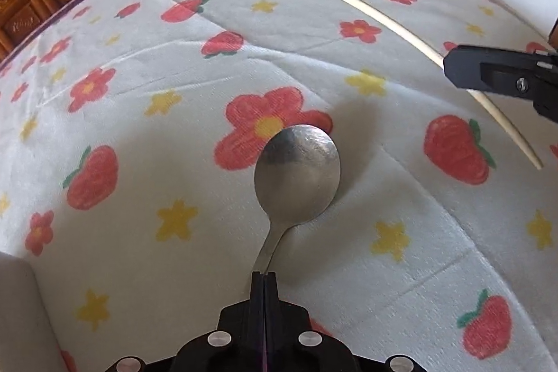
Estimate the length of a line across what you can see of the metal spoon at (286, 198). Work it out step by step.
True size ≈ 3.7 cm
Opposite edges: (257, 198), (332, 199)
Size in pixels = √((332 - 257)² + (199 - 198)²) = 75 px
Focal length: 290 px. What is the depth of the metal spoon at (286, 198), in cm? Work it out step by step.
Depth = focal length × true size / size in pixels = 290 × 3.7 / 75 = 14.3 cm
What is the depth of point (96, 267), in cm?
15.1
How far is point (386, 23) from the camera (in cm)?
19.6
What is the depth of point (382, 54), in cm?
18.1
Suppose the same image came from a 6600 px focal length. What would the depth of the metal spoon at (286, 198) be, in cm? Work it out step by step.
Depth = focal length × true size / size in pixels = 6600 × 3.7 / 75 = 325.6 cm
